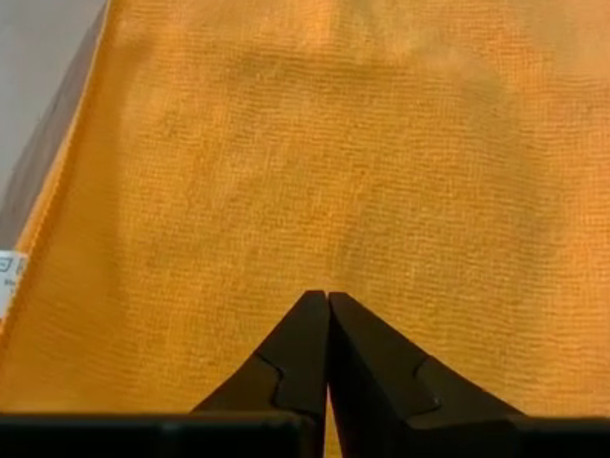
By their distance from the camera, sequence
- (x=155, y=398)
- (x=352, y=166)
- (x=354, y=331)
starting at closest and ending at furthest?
1. (x=354, y=331)
2. (x=155, y=398)
3. (x=352, y=166)

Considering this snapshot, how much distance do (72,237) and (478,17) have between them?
0.162 meters

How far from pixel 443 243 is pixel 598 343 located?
52mm

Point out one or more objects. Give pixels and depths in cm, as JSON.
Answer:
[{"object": "cloth", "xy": [378, 149], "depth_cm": 16.8}]

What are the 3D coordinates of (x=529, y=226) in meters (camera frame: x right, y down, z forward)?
(0.071, -0.001, 0.159)

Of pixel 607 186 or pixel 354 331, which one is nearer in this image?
pixel 354 331

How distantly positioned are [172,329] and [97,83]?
93 mm

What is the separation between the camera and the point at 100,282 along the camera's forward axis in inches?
6.07

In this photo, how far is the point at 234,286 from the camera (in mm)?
154

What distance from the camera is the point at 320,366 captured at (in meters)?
0.070

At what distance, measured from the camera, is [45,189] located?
0.163 metres

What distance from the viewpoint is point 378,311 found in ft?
0.496

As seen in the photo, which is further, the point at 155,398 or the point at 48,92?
the point at 48,92

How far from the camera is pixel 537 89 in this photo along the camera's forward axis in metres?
0.174

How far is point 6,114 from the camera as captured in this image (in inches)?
6.93

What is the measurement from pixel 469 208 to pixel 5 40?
0.182 meters

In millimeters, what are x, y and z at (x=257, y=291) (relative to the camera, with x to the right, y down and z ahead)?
(-15, 19, 153)

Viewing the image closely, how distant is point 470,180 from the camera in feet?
0.536
